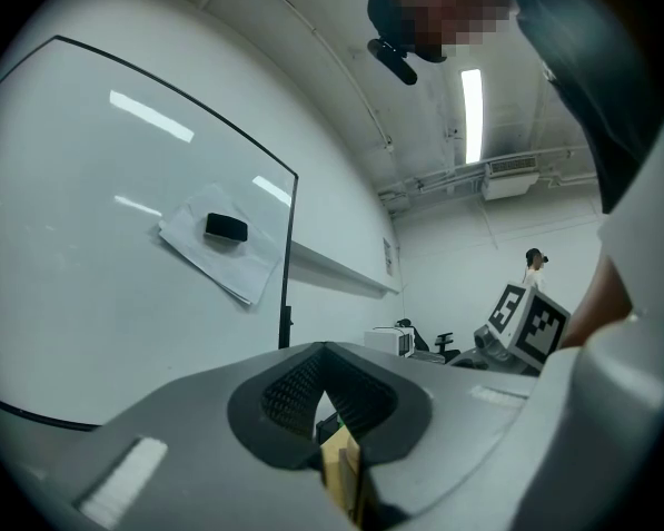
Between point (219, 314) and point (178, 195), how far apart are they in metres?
0.315

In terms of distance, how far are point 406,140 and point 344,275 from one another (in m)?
2.145

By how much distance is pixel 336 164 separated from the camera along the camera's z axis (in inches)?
60.62

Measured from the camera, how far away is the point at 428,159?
2.223 meters

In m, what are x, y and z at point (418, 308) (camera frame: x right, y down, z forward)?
(1.551, 0.778, 2.764)

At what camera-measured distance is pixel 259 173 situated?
1.748ft

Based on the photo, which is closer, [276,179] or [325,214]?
[276,179]

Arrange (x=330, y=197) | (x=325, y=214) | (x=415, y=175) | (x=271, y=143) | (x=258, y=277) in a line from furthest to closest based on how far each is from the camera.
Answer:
(x=415, y=175)
(x=330, y=197)
(x=325, y=214)
(x=271, y=143)
(x=258, y=277)

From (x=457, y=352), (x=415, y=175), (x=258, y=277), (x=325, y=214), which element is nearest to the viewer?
(x=258, y=277)

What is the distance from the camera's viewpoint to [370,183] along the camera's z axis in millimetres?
2584

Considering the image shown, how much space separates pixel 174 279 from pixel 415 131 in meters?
2.853

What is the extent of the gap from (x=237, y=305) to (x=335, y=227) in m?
0.997

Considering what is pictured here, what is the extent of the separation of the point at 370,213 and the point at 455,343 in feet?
8.266

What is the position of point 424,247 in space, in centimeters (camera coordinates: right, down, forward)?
(176.3, -33.8, 296.6)

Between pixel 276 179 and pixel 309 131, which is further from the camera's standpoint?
pixel 309 131

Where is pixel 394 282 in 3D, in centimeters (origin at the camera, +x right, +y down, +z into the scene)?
(102.1, 27.5, 264.9)

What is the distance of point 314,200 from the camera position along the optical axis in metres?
1.089

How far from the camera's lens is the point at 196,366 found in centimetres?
28.6

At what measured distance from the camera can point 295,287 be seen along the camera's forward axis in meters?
1.055

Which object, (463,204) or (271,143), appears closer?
(271,143)

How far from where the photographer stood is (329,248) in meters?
1.152

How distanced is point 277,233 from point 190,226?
0.934 ft

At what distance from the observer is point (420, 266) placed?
292.0cm
